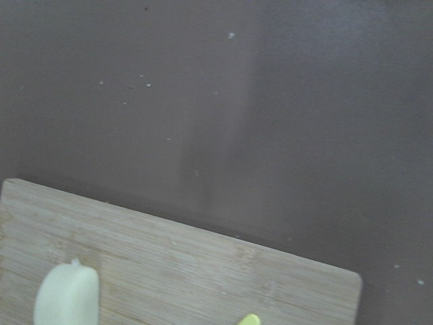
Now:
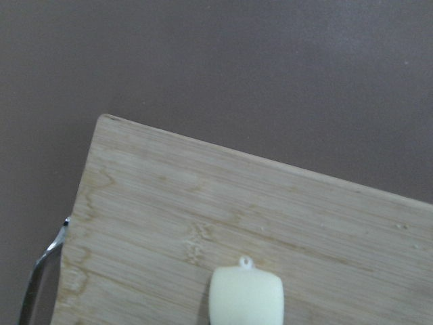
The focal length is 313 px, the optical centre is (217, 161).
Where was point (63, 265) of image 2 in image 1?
out of view
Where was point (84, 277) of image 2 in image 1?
[0, 271]
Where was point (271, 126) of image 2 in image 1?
[100, 179]
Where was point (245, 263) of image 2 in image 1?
[74, 262]
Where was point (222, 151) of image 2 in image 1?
[65, 197]
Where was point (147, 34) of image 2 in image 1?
[33, 126]
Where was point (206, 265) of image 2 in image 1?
[58, 262]
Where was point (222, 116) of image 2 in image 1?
[74, 173]
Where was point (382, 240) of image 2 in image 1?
[145, 245]
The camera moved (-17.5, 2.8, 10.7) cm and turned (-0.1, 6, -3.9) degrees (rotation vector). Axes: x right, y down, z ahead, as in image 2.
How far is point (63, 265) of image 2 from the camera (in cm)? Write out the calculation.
In image 1: out of view, so can't triangulate
Estimated depth ≈ 17.3 cm
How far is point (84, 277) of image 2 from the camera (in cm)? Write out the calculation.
In image 1: (0, 271)
Lens distortion: small
Without the rotation = (0, 271) rotated by (0.1, -6, 3.9) degrees = (-60, 262)
Disparity in x = -60 - 84 = -144 px
Pixels from centre = -60 - 217 = -277 px
Depth = (focal length · move right - pixels from centre · move ahead) / disparity = (313 · (-17.5) - (-277) · 10.7) / (-144) = (-5477.5 - (-2963.9)) / (-144) = -2513.6 / (-144) = 17.5 cm
